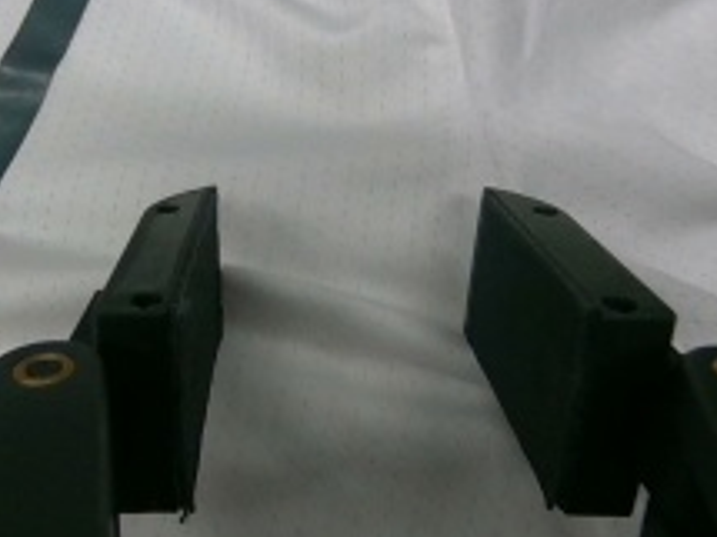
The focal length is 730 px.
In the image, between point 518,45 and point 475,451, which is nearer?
point 475,451

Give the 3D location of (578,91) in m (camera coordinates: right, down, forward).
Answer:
(0.039, -0.032, 0.134)

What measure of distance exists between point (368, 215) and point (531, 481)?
0.05m

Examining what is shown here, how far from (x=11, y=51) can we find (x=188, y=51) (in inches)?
1.30

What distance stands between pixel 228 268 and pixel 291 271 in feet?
0.03

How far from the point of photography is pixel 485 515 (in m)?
0.10

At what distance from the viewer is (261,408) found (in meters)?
0.11

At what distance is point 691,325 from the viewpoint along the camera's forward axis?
12.0cm

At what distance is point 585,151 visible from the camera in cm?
12.9

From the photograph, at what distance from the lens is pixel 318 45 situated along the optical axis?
0.13 m

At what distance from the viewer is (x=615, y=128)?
132 millimetres

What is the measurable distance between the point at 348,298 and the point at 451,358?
18mm

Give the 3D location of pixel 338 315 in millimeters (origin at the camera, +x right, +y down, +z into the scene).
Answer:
(-3, 7, 114)

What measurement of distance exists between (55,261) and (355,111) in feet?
0.19

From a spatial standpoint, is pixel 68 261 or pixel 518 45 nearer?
pixel 68 261

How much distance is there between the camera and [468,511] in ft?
0.34

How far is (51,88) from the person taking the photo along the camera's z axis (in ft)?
0.40

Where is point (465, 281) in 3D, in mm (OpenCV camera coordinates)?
(16, 2, 118)

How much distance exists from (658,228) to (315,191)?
0.186 feet

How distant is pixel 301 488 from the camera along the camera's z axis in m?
0.10

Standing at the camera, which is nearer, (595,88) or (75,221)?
(75,221)
